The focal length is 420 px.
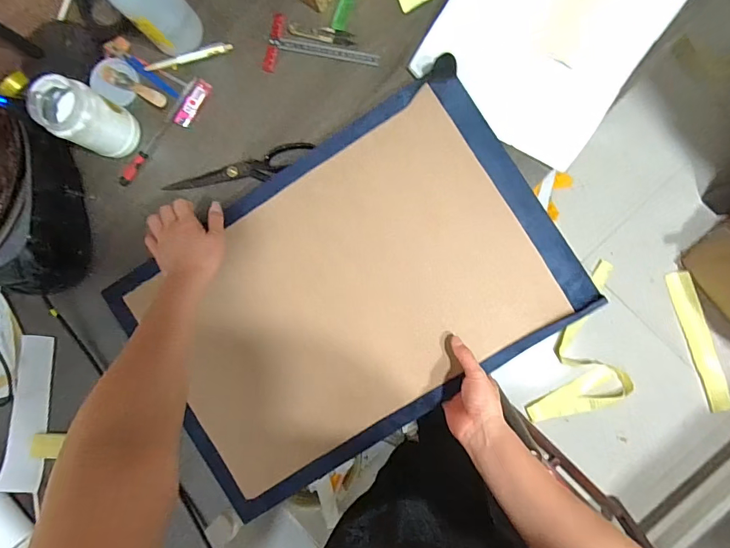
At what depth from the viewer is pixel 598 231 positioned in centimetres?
124.9

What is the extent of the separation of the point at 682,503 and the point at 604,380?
0.401m

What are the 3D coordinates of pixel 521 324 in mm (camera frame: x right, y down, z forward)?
(216, 69, 582)

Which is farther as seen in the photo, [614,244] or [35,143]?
[614,244]

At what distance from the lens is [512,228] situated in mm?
582

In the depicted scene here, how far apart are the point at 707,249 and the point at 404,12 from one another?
1.146 metres

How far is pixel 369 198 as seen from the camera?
1.938 ft

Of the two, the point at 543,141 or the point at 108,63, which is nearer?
the point at 543,141

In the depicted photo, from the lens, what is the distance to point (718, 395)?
120.7cm

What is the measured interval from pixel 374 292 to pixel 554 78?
391 millimetres

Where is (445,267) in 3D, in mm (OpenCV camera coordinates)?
(113, -9, 591)

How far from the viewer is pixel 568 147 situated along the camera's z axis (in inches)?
22.94

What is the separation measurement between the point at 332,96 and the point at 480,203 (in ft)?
0.880

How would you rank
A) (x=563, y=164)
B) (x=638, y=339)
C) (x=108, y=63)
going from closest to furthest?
(x=563, y=164), (x=108, y=63), (x=638, y=339)

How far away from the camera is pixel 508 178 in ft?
1.889

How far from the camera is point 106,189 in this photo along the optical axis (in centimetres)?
65.5

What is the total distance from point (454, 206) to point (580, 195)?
83.9 centimetres

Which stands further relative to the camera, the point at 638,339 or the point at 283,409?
the point at 638,339

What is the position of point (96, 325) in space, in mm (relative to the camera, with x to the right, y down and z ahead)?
(-426, 82, 670)

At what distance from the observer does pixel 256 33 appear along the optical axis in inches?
24.72

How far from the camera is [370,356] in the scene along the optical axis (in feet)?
1.998

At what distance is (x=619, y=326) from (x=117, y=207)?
1.302 meters

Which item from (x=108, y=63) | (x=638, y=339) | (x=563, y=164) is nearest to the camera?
(x=563, y=164)
